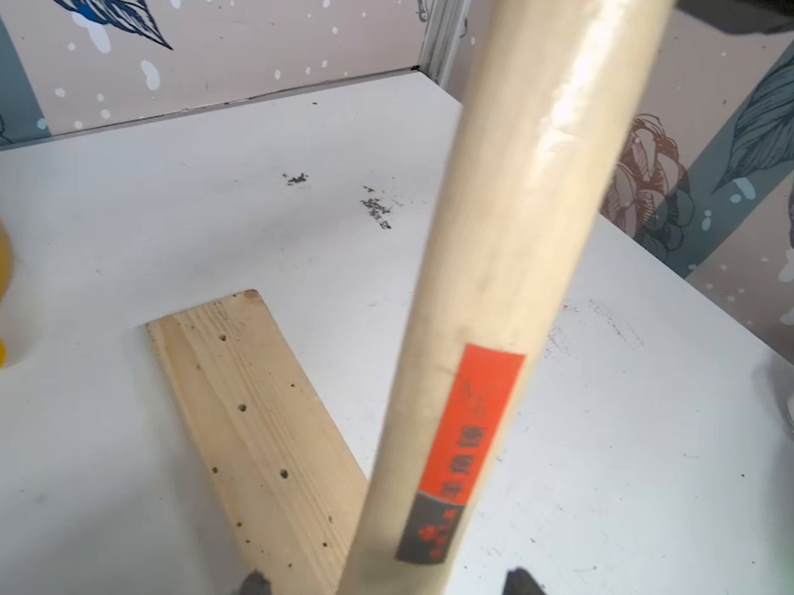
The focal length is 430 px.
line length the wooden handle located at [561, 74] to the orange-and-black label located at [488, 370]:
5.4 cm
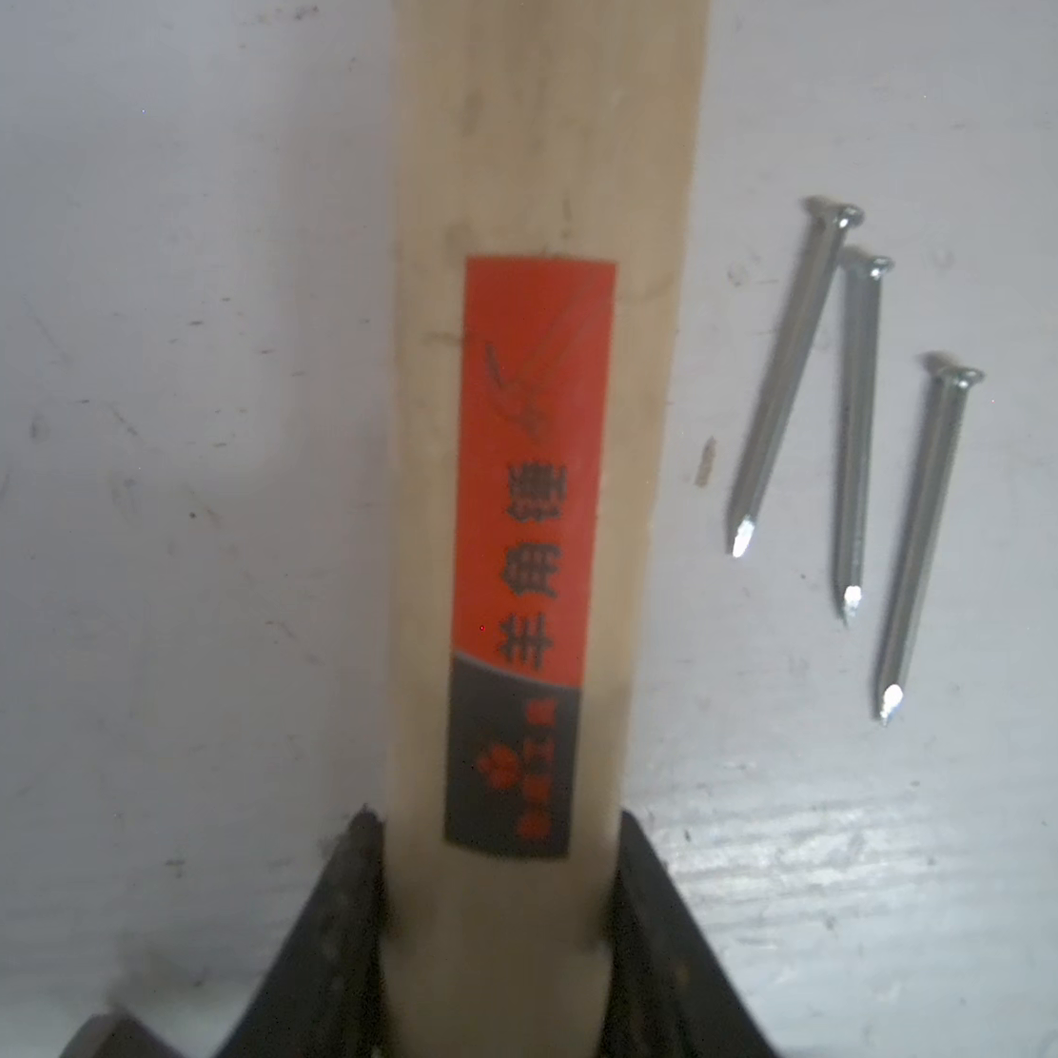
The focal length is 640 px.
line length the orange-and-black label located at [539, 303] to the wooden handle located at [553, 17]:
2.5 cm
